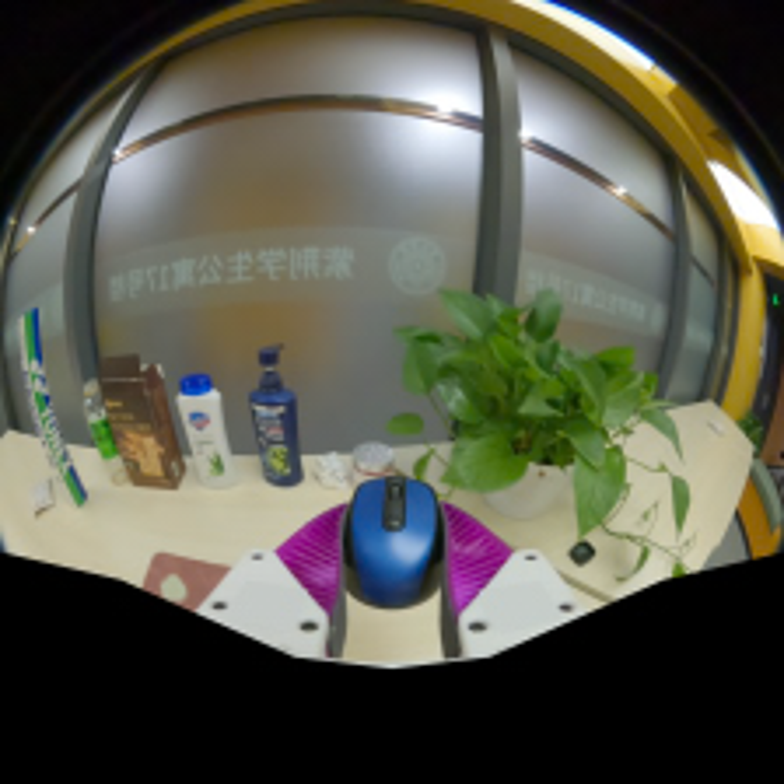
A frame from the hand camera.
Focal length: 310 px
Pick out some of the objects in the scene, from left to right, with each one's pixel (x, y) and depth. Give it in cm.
- reddish brown cloth: [176, 579], 27.0 cm
- white bottle with blue cap: [197, 400], 40.1 cm
- dark blue pump bottle: [274, 407], 43.7 cm
- crumpled white tissue: [330, 470], 51.7 cm
- round clear container: [372, 460], 49.1 cm
- green potted plant: [512, 400], 40.7 cm
- small black square object: [582, 551], 35.4 cm

